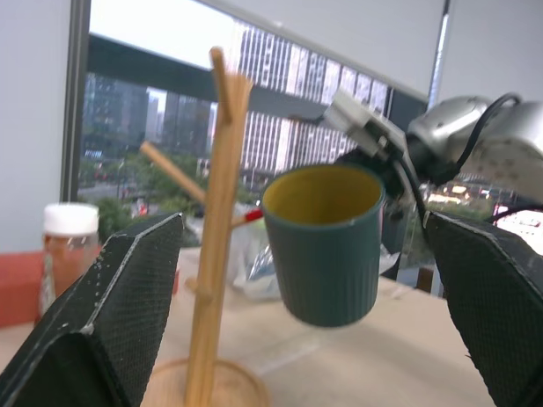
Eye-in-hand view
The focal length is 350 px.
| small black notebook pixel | not in frame |
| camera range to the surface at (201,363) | 11.0 inches |
